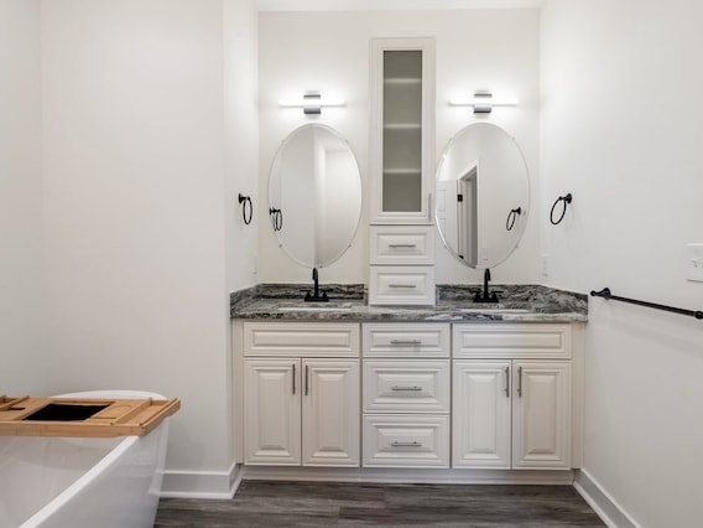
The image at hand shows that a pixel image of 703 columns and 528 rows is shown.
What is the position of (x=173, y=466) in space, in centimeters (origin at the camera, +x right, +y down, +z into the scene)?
(-94, 108, 206)

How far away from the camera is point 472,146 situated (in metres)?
2.59

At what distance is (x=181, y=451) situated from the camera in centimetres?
205

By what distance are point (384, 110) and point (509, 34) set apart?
107cm

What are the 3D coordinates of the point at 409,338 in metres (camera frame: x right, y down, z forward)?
(0.32, 0.41, 2.09)

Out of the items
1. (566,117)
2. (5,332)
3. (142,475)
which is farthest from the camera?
(566,117)

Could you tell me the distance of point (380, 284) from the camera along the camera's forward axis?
91.2 inches

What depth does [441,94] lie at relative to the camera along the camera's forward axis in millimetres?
2590

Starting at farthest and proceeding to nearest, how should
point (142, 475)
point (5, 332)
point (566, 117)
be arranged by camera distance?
point (566, 117) > point (5, 332) > point (142, 475)

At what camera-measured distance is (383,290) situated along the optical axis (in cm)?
232

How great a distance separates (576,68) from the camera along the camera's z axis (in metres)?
2.09

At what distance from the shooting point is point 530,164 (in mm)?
2590

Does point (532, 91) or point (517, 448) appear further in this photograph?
point (532, 91)

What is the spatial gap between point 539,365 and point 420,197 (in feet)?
3.74

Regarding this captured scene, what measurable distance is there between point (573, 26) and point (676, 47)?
92 cm

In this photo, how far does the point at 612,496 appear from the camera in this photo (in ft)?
5.86

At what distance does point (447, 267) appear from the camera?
2622mm

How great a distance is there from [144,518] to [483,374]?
1680 millimetres

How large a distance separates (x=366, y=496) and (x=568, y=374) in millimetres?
1252

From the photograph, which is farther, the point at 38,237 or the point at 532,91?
the point at 532,91

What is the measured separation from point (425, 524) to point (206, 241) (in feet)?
5.79

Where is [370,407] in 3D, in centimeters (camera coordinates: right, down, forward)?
(11, 78, 210)

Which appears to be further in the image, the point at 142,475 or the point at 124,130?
the point at 124,130
